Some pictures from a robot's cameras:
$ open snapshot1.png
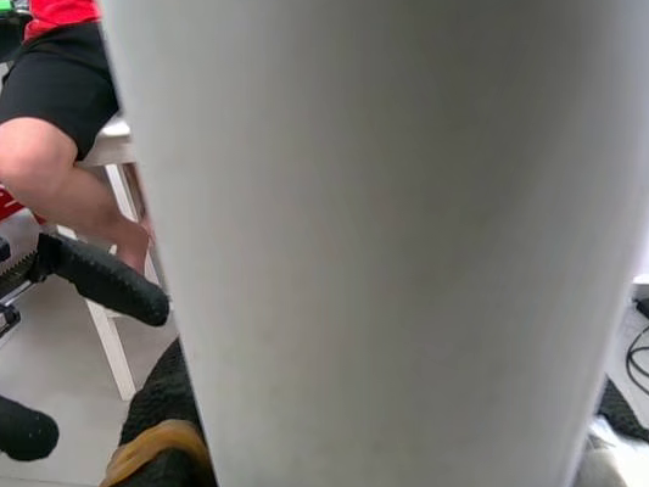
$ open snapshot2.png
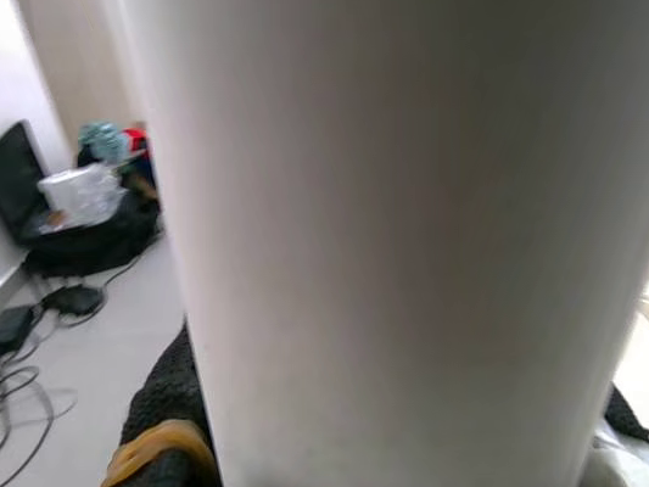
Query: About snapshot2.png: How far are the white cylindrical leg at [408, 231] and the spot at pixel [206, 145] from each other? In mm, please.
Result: 22 mm
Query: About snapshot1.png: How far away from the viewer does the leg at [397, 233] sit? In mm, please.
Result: 44 mm
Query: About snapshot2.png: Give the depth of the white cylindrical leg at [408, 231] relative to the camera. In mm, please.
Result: 47 mm
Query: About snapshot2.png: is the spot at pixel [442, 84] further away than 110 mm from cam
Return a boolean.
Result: false
